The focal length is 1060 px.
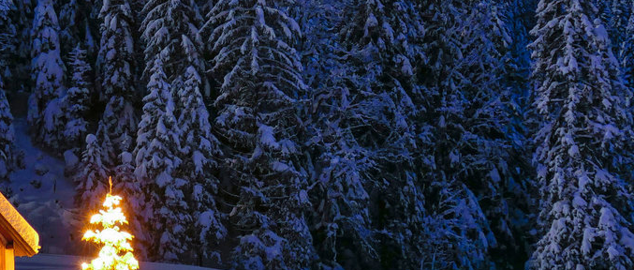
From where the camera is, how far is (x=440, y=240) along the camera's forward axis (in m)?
48.0

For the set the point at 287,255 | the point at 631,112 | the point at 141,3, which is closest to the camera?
the point at 287,255

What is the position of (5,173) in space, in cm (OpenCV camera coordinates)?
(-1424, 179, 4749)

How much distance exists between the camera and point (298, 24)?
4744 cm

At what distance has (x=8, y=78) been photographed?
5662 centimetres

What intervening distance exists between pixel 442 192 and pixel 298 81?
32.1 ft

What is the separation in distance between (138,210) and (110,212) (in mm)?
15995

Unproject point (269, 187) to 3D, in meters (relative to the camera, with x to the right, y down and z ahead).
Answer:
(-1.93, 2.10, 42.97)

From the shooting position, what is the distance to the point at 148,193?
43598 mm

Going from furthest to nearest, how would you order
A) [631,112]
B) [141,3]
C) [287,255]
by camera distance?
[631,112] > [141,3] > [287,255]

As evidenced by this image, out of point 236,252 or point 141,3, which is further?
point 141,3

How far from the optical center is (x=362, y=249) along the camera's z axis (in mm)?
46822

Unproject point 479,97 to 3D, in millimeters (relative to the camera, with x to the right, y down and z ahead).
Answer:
(7959, -1835, 53885)

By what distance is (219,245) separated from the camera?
45.2 m

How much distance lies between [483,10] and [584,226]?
1657 centimetres

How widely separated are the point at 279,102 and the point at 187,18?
5.95 metres

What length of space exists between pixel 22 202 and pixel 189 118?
44.3 ft

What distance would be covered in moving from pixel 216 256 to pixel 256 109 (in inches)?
251

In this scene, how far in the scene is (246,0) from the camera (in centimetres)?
4471

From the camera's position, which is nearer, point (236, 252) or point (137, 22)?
point (236, 252)

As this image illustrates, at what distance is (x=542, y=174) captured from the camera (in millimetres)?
44500

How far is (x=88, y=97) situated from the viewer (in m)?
54.4

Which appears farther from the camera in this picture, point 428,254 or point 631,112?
point 631,112
